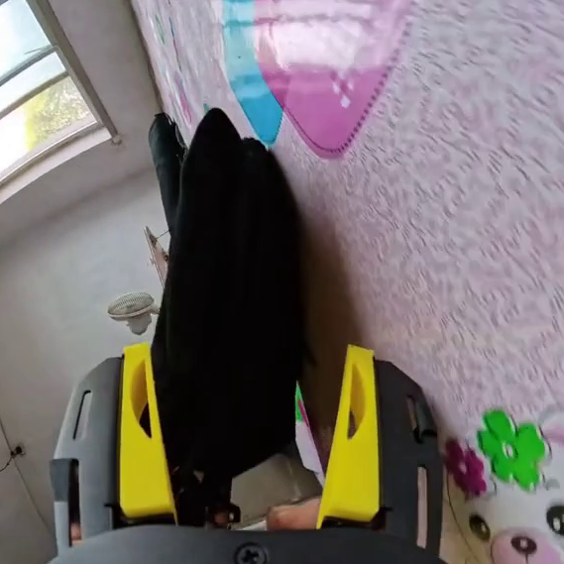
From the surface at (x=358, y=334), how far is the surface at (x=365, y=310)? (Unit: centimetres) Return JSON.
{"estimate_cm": 1.9}

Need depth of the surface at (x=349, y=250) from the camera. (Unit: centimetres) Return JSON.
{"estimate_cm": 12.7}

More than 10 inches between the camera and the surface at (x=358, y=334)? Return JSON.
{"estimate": false}

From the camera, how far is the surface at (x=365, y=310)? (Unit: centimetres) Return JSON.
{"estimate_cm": 12.8}

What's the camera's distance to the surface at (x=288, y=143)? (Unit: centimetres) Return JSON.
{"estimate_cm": 14.7}

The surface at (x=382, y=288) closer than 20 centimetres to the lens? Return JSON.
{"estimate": true}

